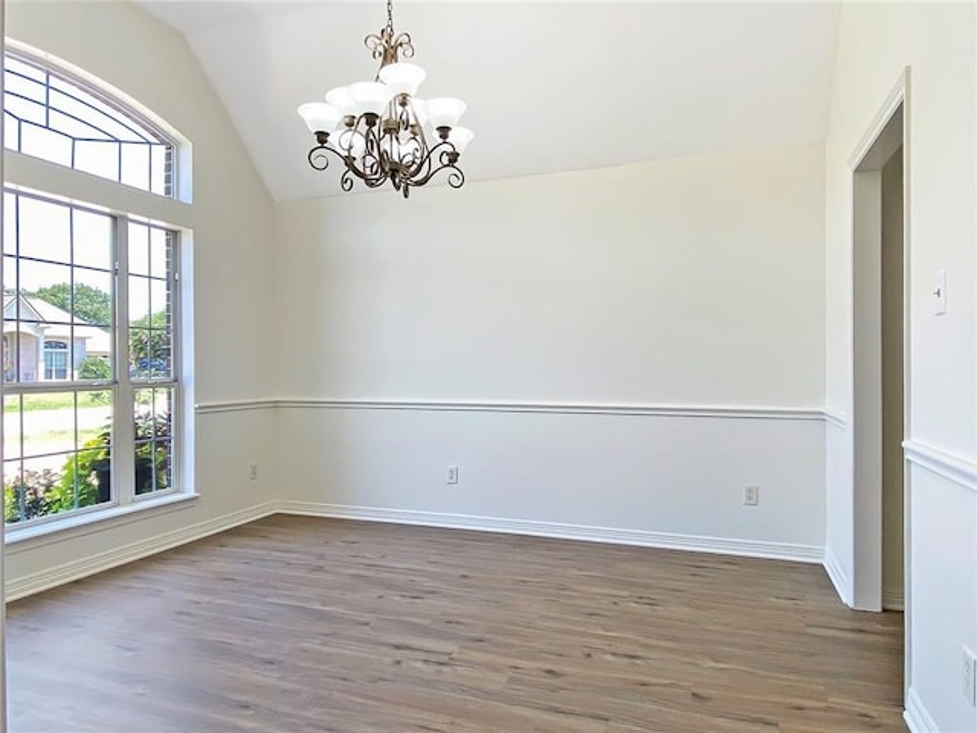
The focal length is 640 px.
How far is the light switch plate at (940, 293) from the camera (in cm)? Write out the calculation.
Edge pixels: (940, 271), (940, 315)
True size ≈ 13.0 cm
Size in the image = 315 − 271 = 44 px
Distance = focal length × true size / size in the image = 640 × 13.0 / 44 = 189.1 cm
